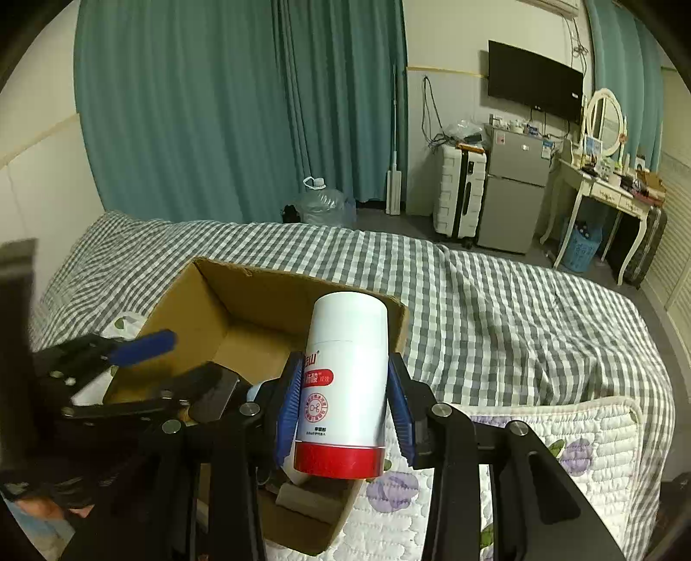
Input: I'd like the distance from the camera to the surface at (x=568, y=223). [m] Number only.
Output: 1.264
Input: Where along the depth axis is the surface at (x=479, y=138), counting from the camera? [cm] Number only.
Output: 122.4
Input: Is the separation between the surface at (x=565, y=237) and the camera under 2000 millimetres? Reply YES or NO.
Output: YES.
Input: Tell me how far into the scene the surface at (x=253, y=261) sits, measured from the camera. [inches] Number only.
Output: 15.5
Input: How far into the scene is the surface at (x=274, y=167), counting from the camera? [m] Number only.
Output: 1.803
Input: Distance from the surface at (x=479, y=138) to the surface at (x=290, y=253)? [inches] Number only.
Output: 57.1
